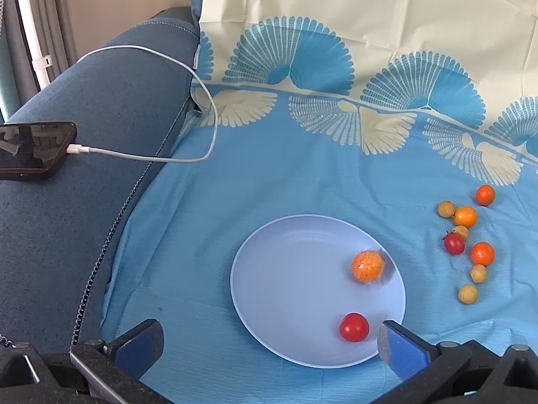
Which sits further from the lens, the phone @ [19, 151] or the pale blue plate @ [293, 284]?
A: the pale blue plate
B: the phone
A
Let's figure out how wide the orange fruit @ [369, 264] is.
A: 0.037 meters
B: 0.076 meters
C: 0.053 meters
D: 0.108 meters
A
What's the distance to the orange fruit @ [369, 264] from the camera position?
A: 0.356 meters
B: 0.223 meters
A
